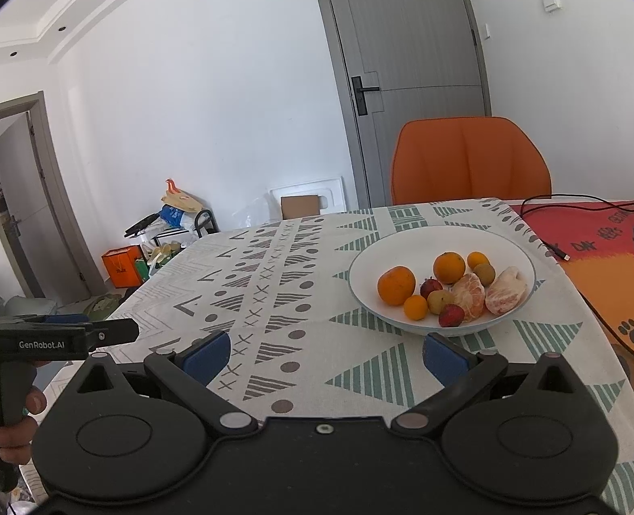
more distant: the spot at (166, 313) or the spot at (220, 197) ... The spot at (220, 197).
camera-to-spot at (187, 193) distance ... 2.0 metres.
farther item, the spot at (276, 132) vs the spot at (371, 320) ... The spot at (276, 132).
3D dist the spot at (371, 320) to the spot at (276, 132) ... 1.6 metres.
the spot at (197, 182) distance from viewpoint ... 1.9 metres.
